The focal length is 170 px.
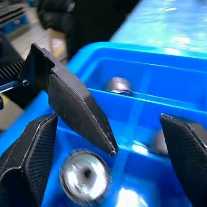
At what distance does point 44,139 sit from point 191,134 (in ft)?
0.213

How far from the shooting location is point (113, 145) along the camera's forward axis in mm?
87

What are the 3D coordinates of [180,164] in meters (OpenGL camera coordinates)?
(0.037, -0.029, -0.083)

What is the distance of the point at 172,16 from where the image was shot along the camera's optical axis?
0.430 m

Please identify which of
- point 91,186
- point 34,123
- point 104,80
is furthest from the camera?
point 104,80

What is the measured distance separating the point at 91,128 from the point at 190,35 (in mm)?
334

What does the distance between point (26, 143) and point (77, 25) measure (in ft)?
3.066

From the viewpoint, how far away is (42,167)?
0.072 metres

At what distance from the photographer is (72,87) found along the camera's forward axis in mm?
88

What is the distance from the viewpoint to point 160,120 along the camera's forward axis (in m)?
0.103

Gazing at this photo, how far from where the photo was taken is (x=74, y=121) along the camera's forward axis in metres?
0.095

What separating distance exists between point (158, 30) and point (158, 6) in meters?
0.198

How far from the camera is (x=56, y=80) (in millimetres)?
93

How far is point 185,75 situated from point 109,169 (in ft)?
0.375

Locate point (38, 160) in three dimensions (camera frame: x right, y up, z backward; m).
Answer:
(-0.027, -0.024, -0.068)

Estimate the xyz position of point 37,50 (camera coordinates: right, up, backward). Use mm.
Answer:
(-44, 35, -109)

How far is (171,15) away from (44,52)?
431 millimetres

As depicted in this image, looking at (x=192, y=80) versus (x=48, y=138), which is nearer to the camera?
(x=48, y=138)

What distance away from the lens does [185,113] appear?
0.134m

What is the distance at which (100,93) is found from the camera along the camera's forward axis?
14.6 cm

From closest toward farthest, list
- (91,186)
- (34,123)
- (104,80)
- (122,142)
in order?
(34,123)
(91,186)
(122,142)
(104,80)

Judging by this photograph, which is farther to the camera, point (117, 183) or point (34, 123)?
point (117, 183)

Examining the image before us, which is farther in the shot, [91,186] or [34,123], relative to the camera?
[91,186]
